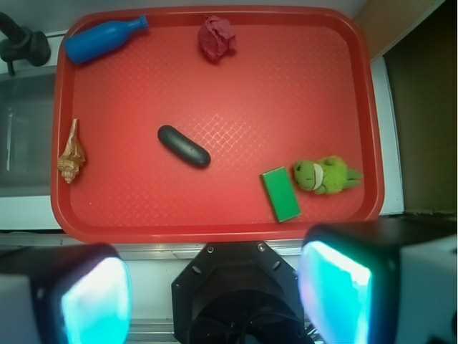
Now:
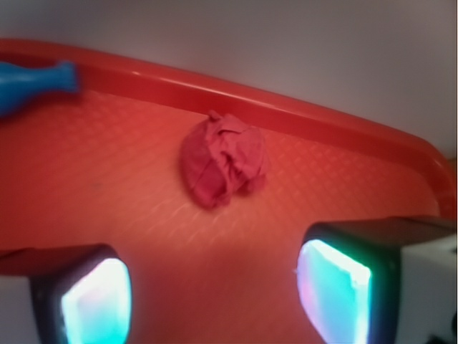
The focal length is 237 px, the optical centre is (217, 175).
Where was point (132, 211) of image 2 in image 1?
[184, 71]
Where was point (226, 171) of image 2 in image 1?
[216, 37]
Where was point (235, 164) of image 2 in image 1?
[219, 33]
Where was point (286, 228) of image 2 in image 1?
[254, 66]
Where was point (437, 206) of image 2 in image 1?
[347, 45]
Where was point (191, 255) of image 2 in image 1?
[212, 84]
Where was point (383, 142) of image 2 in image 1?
[300, 16]
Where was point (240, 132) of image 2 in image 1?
[218, 20]
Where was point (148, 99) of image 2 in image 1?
[178, 24]
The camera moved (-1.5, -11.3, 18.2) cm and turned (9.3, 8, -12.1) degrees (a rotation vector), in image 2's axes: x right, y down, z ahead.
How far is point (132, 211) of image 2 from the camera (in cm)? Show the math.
Same point in image 1: (184, 71)
Lens distortion: small
With the camera's turn undone = (184, 71) rotated by (-9.3, -8, 12.1) degrees = (171, 104)
Disparity in y = 104 - 211 = -107 px
Pixels from centre = 104 - 175 = -71 px
Depth = (focal length * move down - pixels from centre * move ahead) / disparity = (237 * (-11.3) - (-71) * 18.2) / (-107) = (-2678.1 - (-1292.2)) / (-107) = -1385.9 / (-107) = 13.0 cm
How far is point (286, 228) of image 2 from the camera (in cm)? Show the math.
Same point in image 1: (254, 66)
Lens distortion: small
With the camera's turn undone = (254, 66) rotated by (-9.3, -8, 12.1) degrees = (236, 117)
Disparity in y = 117 - 228 = -111 px
Pixels from centre = 117 - 175 = -58 px
Depth = (focal length * move down - pixels from centre * move ahead) / disparity = (237 * (-11.3) - (-58) * 18.2) / (-111) = (-2678.1 - (-1055.6)) / (-111) = -1622.5 / (-111) = 14.6 cm
